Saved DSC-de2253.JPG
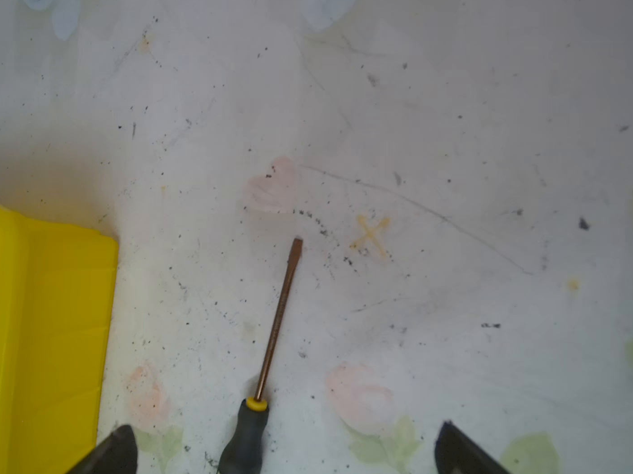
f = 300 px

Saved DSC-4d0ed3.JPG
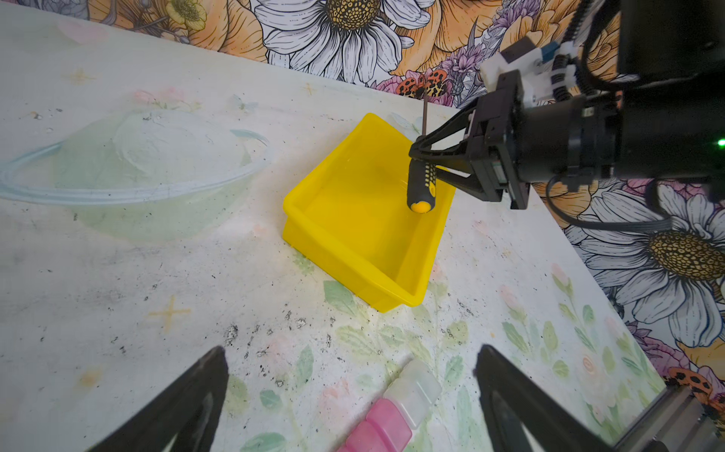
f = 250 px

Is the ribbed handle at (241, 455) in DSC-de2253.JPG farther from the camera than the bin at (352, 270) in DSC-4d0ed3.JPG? No
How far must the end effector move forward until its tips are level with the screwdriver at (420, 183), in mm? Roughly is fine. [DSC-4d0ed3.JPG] Approximately 173 millimetres
